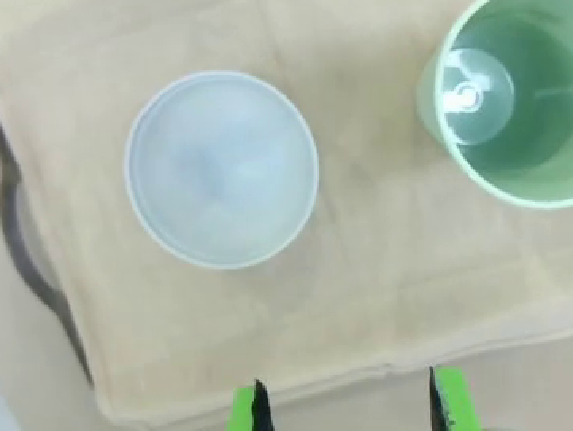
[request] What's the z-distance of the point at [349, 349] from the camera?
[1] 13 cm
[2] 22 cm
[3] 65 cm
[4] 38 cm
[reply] 4
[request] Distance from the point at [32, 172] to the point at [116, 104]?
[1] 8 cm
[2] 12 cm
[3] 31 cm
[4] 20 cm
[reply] 1
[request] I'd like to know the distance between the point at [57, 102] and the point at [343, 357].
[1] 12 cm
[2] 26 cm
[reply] 2
